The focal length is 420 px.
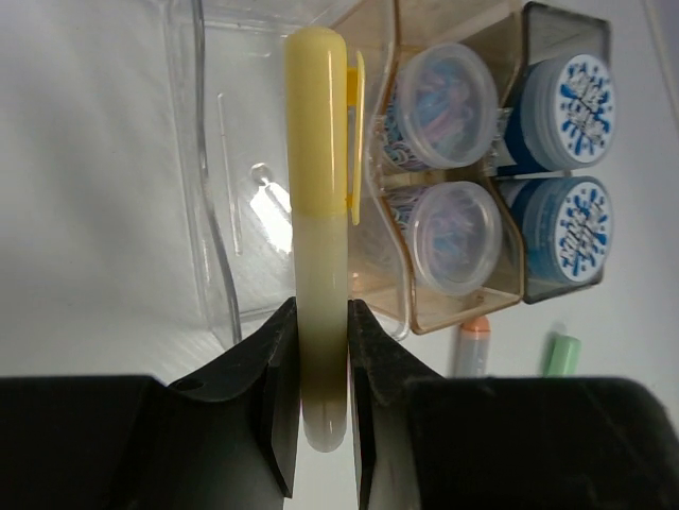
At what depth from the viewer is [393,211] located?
0.195 metres

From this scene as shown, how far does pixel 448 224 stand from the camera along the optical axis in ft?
0.690

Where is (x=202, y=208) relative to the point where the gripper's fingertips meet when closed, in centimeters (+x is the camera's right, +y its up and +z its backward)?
(-6.2, 4.1, -5.0)

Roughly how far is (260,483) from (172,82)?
0.182 m

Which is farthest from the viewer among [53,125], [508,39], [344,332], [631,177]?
[631,177]

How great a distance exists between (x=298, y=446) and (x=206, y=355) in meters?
0.136

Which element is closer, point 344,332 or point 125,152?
point 344,332

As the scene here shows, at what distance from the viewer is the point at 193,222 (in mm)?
198

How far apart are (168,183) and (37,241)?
5.7 centimetres

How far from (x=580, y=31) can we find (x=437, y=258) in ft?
0.510

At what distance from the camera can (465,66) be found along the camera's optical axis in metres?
0.205

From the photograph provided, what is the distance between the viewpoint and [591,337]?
0.388 metres

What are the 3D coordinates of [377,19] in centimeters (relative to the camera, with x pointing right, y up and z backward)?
(1.5, 10.1, -17.3)

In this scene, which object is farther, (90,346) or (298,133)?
(90,346)

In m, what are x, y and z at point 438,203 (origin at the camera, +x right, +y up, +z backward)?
(0.047, 0.028, -0.204)

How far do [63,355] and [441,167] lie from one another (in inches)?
7.61

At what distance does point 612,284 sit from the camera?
398mm

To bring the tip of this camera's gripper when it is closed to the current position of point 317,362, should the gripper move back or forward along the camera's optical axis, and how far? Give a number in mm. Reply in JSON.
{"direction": "back", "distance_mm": 38}

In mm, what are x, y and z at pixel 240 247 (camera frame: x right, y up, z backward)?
(-52, 7, -210)

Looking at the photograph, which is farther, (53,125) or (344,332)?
(53,125)

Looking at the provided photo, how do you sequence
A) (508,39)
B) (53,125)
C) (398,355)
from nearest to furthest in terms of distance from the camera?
(398,355), (53,125), (508,39)

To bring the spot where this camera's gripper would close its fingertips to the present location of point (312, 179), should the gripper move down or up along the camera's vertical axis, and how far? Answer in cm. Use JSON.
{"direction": "up", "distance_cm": 3.5}

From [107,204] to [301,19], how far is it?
5.24 inches

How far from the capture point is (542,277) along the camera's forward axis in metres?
0.239

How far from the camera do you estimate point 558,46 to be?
0.719ft

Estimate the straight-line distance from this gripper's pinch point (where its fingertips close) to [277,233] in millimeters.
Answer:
82

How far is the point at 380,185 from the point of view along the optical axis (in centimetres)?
19.5
